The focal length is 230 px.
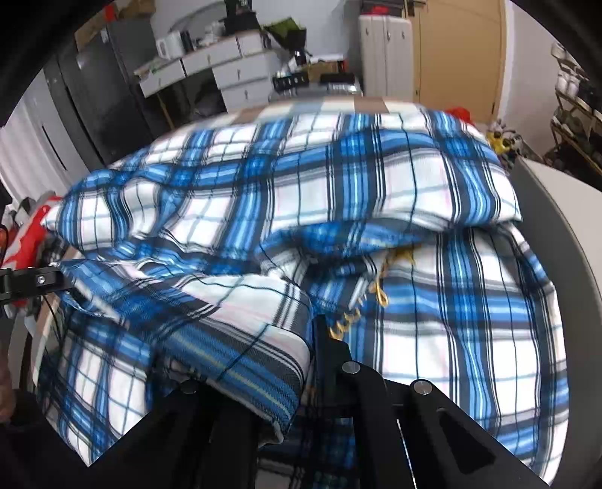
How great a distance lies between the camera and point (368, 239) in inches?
5.38

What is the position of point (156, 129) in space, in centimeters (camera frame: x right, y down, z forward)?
(-115.8, -99.9, 125.8)

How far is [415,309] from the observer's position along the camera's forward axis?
0.501ft

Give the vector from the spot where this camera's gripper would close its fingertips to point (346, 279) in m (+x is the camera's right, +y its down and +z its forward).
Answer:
(0.023, -0.024, 0.018)

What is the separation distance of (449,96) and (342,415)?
1.935m

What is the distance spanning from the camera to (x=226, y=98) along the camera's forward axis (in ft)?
3.587

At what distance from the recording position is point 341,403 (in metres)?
0.061

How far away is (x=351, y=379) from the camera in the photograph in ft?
0.224

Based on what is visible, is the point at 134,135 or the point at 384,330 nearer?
the point at 384,330

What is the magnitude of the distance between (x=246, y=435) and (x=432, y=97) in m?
1.922

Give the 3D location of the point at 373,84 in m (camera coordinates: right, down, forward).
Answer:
(0.339, -0.934, 0.929)

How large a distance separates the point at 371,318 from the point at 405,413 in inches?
3.76

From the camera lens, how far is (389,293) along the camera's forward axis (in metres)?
0.162

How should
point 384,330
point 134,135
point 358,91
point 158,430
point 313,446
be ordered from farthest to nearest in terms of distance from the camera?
point 134,135, point 358,91, point 384,330, point 313,446, point 158,430

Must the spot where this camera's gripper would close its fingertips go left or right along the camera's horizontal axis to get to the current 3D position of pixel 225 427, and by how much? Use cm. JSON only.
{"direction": "left", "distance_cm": 2.4}

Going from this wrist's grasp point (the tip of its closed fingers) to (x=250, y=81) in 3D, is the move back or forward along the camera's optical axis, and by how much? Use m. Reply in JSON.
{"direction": "forward", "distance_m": 0.867}

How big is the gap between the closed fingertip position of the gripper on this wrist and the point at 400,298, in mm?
73

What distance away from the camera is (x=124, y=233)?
21.8cm

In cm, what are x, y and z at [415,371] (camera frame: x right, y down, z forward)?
(6.9, 7.2, 12.7)

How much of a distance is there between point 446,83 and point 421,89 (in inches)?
8.18

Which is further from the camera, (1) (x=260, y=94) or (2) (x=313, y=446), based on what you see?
(1) (x=260, y=94)

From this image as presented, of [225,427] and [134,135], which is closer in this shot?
[225,427]

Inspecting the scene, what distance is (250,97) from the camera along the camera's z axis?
43.05 inches

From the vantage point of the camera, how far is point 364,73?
0.896 m

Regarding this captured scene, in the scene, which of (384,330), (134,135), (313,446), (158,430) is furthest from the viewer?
(134,135)

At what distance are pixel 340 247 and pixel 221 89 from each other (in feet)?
4.790

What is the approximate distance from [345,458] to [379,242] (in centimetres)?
13.7
